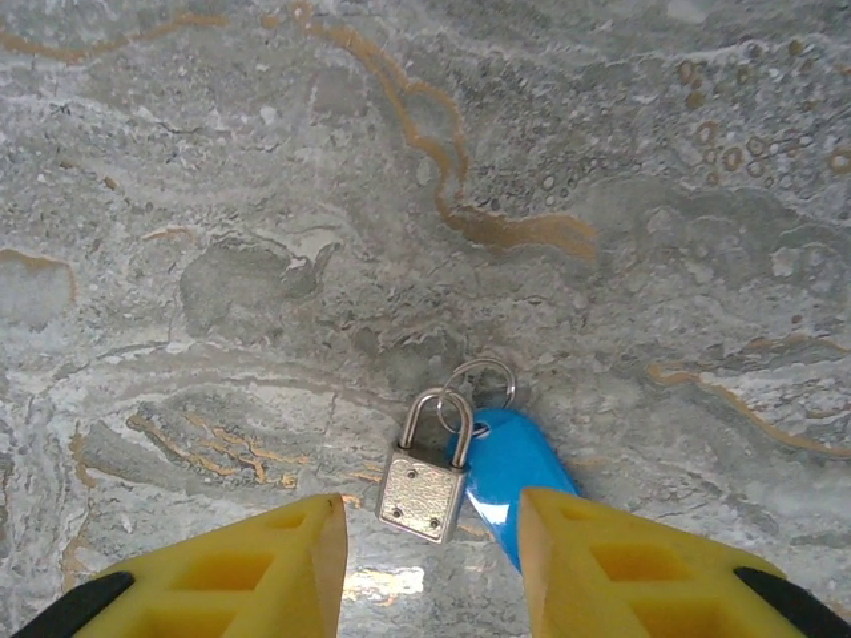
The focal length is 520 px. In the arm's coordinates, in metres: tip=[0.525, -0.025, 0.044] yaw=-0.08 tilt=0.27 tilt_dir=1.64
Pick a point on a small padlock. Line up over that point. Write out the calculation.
Small padlock: pixel (423, 492)
Spot straight below the gripper: (435, 472)
Offset right in the picture: about -0.003 m
Offset up in the picture: about -0.005 m
Picture right, in the arm's axes = (cos(yaw), sin(yaw)) = (cos(-0.08), sin(-0.08)) = (0.997, -0.080)
Picture up, in the arm's axes = (-sin(yaw), cos(yaw)) = (0.080, 0.997)
Move = offset right * picture right + offset up * picture up = -0.003 * (0.997, -0.080) + (-0.005) * (0.080, 0.997) = (-0.003, -0.005) m
Goal = tip + move = (0.525, -0.025) + (-0.003, -0.005) = (0.522, -0.030) m
Distance to move = sqrt((-0.003)^2 + (-0.005)^2) = 0.006 m
Lined up before moving (within 0.02 m)? 0.006 < 0.02, so yes
